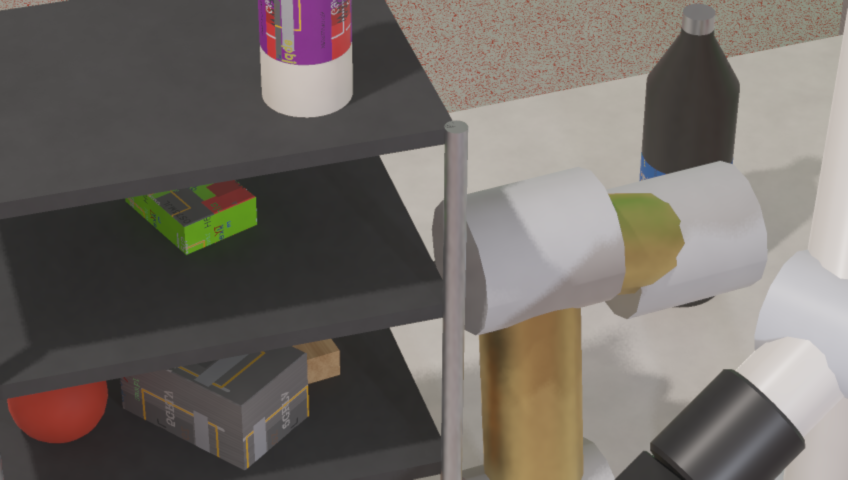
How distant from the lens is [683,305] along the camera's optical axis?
7.743 feet

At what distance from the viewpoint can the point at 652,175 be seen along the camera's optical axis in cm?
228.8

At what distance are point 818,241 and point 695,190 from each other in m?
0.28

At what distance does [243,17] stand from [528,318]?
298 mm

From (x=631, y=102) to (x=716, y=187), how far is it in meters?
0.82

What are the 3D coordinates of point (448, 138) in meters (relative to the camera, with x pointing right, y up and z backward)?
(0.016, 0.066, -1.559)

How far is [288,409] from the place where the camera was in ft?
5.71

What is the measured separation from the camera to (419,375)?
2.28m

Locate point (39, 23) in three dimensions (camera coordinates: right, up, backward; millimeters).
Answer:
(-266, 150, -1662)

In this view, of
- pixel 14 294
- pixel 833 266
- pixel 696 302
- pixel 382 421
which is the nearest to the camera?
pixel 833 266

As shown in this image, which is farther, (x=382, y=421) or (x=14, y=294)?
(x=382, y=421)

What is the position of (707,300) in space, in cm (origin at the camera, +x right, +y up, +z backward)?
(27.9, -6.0, -236.8)

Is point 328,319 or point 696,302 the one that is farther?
point 696,302

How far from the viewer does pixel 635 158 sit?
2.57 m

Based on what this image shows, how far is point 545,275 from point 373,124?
212 millimetres

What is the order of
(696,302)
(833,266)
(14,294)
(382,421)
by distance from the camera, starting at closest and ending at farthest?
(833,266), (14,294), (382,421), (696,302)

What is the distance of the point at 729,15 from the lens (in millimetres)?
4213

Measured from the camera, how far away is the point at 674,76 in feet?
7.30

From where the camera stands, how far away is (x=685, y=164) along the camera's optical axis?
2261mm

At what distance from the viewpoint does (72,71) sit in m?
1.61

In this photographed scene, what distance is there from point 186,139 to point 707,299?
0.93 meters

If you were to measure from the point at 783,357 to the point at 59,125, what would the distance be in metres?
0.49

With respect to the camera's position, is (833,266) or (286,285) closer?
(833,266)
